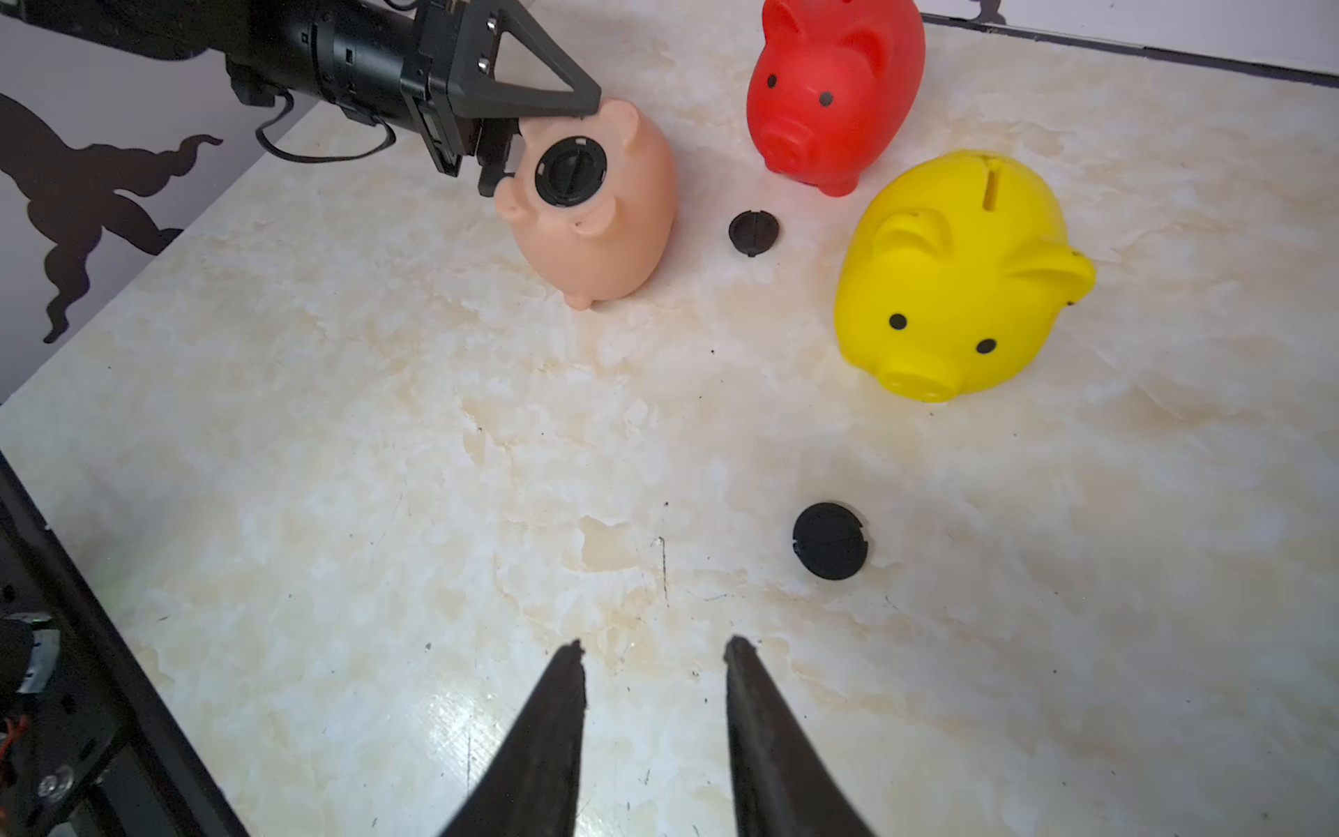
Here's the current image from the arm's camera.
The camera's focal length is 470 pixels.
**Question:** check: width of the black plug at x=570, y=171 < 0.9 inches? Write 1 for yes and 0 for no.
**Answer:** 0

